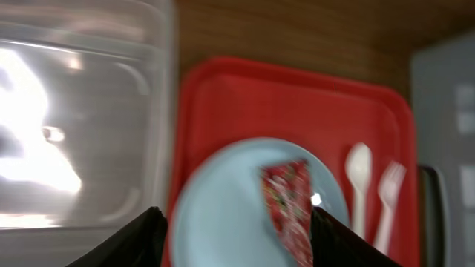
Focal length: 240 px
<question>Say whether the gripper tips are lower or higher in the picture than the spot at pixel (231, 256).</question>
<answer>In the picture, the gripper tips appear higher than the spot at pixel (231, 256).</answer>
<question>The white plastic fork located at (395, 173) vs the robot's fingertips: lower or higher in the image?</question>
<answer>In the image, the white plastic fork located at (395, 173) appears higher than the robot's fingertips.</answer>
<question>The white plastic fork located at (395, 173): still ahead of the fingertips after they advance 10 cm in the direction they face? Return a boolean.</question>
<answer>True</answer>
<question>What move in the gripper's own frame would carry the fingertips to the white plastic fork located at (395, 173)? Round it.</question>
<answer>Move 20 cm right, 11 cm down and 18 cm forward.</answer>
